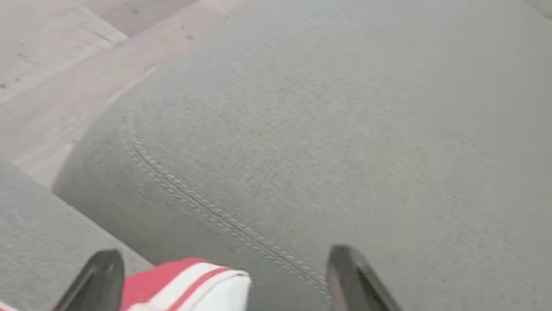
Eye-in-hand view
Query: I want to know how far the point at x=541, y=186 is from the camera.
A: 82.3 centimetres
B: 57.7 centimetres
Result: B
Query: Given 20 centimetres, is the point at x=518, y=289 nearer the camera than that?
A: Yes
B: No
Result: B
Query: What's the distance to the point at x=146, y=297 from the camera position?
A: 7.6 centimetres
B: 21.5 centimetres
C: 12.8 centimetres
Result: B
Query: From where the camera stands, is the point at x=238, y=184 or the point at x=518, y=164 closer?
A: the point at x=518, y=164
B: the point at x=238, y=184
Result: B
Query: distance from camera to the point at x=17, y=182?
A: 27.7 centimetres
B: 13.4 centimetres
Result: A
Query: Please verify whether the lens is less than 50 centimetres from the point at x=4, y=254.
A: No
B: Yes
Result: B
